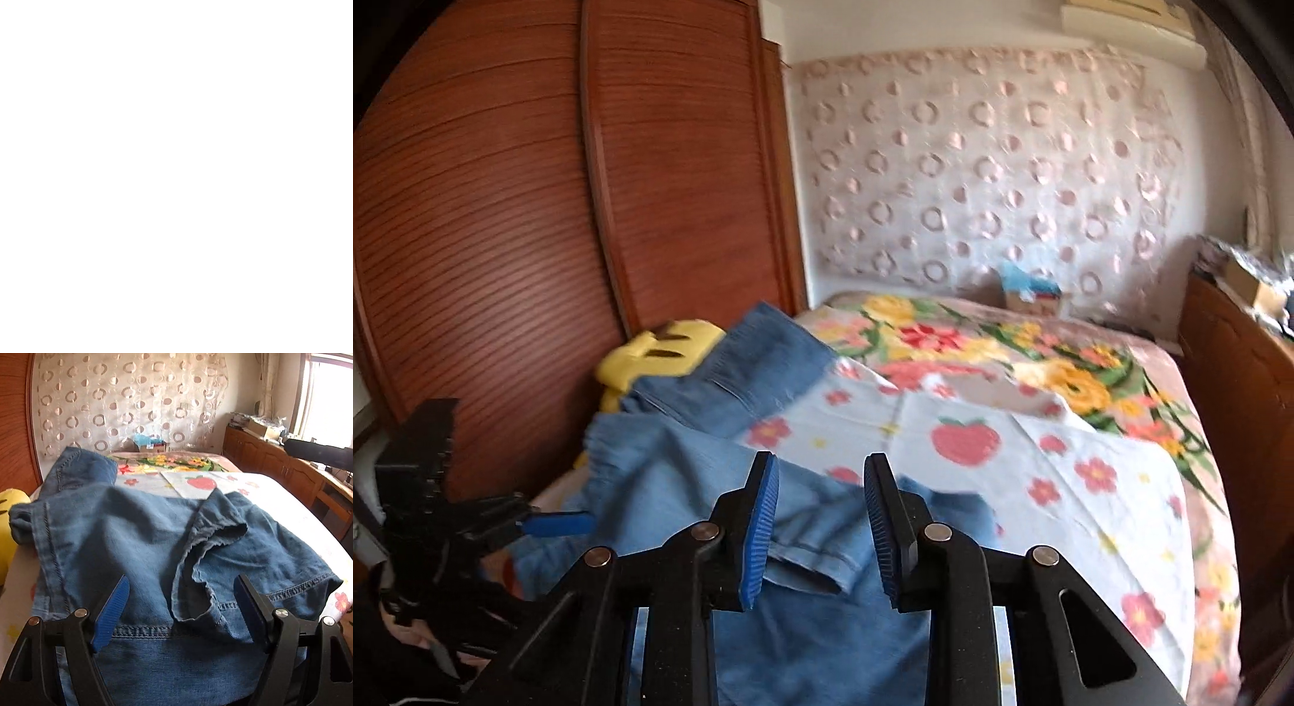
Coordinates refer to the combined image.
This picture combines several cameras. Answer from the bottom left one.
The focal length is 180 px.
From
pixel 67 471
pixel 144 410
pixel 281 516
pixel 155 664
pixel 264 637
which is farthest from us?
pixel 144 410

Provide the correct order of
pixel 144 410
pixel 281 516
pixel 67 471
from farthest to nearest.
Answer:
1. pixel 144 410
2. pixel 281 516
3. pixel 67 471

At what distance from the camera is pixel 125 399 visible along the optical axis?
1.447 metres

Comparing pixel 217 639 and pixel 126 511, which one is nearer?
pixel 217 639

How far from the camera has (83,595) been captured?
0.427ft

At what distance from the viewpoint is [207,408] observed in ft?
5.670

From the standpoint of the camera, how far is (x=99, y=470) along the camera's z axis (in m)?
0.325

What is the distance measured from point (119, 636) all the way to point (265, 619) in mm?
106

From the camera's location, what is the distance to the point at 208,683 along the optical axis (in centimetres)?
9.7

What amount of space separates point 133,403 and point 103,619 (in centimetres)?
205.9

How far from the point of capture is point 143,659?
10.5 cm

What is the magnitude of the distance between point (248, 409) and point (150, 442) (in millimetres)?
1419

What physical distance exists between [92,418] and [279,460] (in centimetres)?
194.0

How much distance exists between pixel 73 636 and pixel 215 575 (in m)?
0.142

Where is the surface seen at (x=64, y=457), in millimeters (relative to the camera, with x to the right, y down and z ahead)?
(-259, -166, 323)

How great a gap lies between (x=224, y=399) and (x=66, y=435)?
75.28 inches

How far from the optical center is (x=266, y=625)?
6.1cm

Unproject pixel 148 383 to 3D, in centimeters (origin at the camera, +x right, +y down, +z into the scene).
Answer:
(-31.1, -156.9, 139.4)

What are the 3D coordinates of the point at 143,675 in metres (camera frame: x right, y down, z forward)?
(-0.026, 0.108, 0.096)

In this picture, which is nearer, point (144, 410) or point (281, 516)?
point (281, 516)

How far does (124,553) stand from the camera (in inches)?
6.06

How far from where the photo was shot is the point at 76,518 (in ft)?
0.552

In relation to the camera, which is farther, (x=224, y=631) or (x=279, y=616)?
(x=224, y=631)
